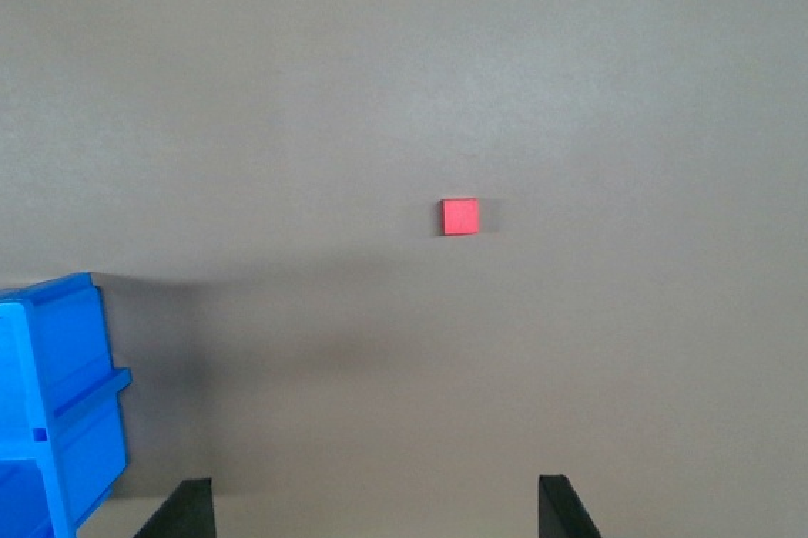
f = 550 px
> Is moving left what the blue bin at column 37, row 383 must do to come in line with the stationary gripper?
No
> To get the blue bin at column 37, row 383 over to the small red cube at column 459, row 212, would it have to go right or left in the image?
Right
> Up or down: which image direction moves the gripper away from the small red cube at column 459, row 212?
Down
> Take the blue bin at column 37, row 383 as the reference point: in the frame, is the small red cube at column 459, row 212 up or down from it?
Up
